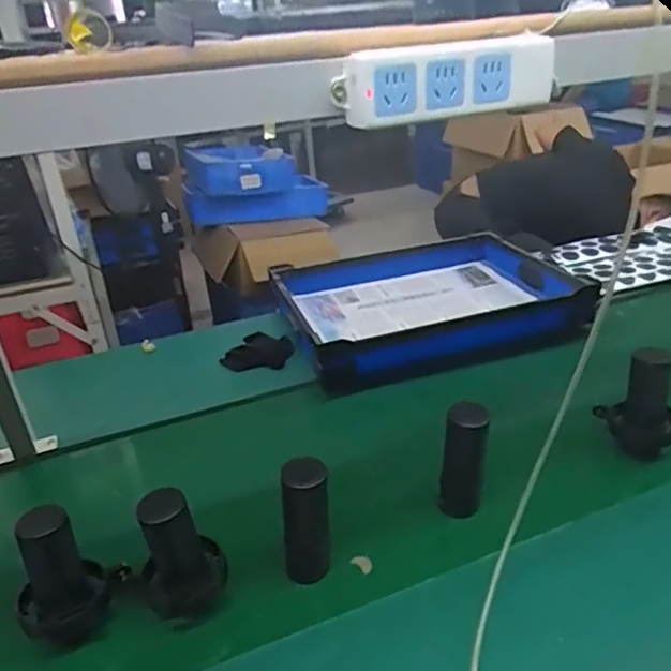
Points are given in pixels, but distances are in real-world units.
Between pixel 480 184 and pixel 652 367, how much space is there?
1.561 metres

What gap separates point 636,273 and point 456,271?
0.442m

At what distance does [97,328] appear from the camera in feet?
6.207

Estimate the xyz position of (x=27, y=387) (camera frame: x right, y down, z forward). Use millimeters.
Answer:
(-660, 111, 1295)

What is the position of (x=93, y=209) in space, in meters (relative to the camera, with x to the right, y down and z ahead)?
(-1.047, -0.546, 2.618)

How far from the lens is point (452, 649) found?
0.638 meters

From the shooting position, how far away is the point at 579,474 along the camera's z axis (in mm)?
961

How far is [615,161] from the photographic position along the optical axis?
2.322 metres

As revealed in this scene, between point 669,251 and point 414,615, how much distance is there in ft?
4.453

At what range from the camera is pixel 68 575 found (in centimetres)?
69.6

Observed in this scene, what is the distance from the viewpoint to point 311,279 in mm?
1688

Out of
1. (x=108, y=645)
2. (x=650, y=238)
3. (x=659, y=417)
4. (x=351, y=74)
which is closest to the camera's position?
(x=351, y=74)

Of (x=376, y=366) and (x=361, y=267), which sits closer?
(x=376, y=366)

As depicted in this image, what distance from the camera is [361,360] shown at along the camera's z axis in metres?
1.136

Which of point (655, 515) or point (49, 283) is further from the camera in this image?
point (49, 283)

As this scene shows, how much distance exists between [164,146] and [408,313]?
4.511 ft

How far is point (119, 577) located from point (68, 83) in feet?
1.840

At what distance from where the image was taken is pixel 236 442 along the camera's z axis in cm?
119.7

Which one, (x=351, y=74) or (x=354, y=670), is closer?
(x=351, y=74)

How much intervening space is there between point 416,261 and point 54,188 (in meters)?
1.116

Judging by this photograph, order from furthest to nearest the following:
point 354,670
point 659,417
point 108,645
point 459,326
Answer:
point 459,326, point 659,417, point 108,645, point 354,670

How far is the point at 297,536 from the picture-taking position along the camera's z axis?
0.738m

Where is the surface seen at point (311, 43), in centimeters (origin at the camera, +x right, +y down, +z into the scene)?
(-2.6, -31.1, 64.4)
